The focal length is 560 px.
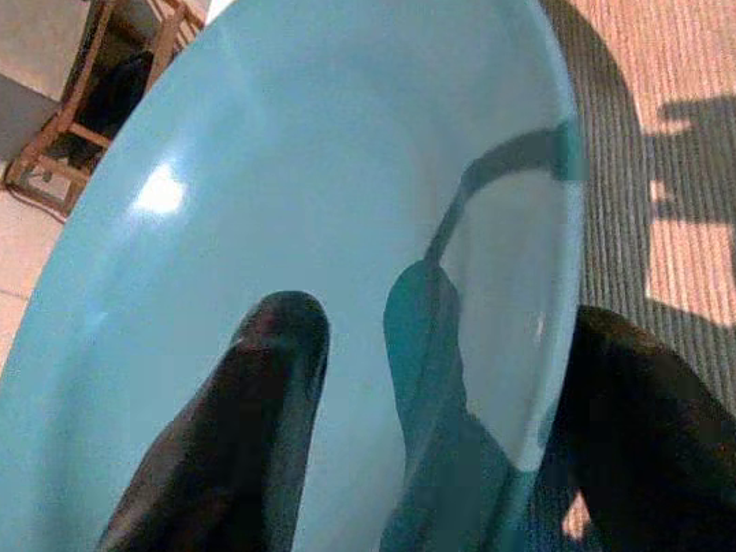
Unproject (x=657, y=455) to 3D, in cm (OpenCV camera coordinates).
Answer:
(3.5, 2.2, 6.5)

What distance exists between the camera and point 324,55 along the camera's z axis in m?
0.164

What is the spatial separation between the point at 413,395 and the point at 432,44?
7.6cm

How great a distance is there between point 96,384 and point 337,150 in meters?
0.131

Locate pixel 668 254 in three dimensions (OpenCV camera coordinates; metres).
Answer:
(0.053, -0.004, 0.095)

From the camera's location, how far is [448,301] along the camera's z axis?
10.6cm

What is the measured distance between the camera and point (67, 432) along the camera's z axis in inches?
8.13

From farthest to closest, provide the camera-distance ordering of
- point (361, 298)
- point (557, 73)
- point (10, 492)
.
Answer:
1. point (10, 492)
2. point (361, 298)
3. point (557, 73)

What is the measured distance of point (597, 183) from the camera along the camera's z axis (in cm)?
10.6

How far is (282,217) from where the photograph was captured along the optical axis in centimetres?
17.0

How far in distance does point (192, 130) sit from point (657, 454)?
192 mm

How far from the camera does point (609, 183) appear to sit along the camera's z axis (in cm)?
10.4

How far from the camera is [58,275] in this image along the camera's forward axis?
222 millimetres

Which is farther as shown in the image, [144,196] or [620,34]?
[144,196]

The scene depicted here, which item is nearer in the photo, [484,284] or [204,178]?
[484,284]

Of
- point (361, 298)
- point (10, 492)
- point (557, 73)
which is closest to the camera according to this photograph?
point (557, 73)

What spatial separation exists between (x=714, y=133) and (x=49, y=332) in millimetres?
227

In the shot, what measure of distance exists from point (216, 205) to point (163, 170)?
0.033m

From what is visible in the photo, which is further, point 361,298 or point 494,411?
point 361,298

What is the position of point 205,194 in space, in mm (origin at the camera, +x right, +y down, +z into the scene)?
(-59, -30, 207)

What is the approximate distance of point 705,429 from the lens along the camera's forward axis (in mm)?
63

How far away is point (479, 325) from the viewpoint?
8.8cm

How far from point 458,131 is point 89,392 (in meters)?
0.173
